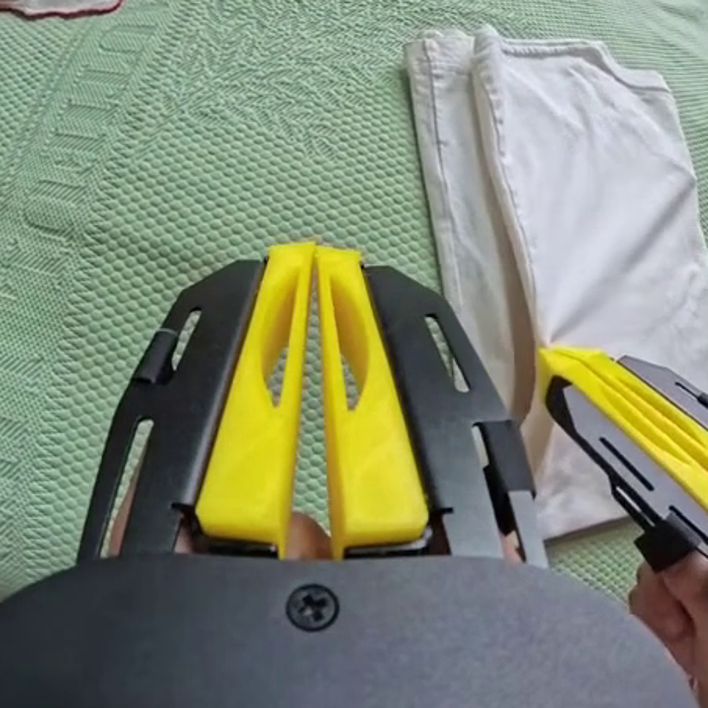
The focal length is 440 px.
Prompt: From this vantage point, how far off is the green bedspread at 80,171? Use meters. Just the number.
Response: 0.231

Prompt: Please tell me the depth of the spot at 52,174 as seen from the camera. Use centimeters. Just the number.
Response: 22.6

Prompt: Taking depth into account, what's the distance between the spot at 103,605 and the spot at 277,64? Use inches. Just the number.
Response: 13.0

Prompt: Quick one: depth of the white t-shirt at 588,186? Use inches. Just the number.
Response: 12.1

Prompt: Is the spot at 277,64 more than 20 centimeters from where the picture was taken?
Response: yes

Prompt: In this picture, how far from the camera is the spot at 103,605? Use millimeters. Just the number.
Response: 49

